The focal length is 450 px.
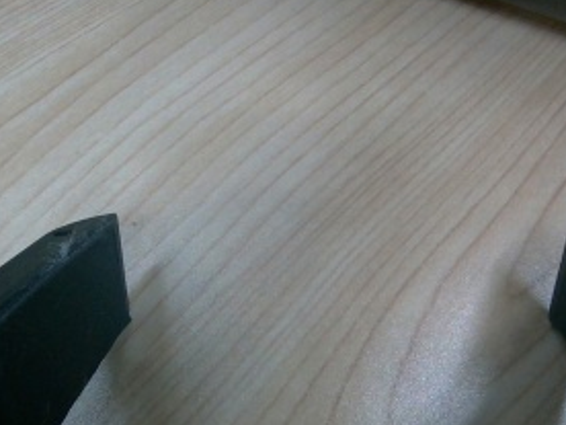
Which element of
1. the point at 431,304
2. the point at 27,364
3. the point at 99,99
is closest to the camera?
the point at 27,364

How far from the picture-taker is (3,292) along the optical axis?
61mm

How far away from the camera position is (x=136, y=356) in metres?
0.093

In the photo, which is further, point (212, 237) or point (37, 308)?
point (212, 237)

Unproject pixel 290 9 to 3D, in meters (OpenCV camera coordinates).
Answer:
(0.002, -0.062, 0.137)

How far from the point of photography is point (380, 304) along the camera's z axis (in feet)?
0.316

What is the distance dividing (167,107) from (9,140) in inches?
1.63

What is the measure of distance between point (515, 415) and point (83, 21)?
0.153 metres

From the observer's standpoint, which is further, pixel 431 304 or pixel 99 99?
pixel 99 99

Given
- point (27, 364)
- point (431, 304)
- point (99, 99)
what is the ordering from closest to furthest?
point (27, 364), point (431, 304), point (99, 99)

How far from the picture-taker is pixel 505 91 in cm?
12.1

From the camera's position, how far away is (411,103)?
4.72 inches

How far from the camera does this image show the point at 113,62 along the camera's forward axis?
129mm

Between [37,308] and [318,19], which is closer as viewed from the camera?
[37,308]

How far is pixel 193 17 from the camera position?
0.136 meters

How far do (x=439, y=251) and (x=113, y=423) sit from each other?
78 millimetres

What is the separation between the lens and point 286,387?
9.0 centimetres

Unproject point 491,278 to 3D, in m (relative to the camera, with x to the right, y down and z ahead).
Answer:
(0.047, 0.015, 0.098)

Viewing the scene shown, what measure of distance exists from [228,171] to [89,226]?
1.60 inches

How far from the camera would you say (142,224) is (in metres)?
0.106

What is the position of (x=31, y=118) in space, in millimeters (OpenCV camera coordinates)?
(-67, -25, 121)

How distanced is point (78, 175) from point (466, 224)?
9.5 centimetres
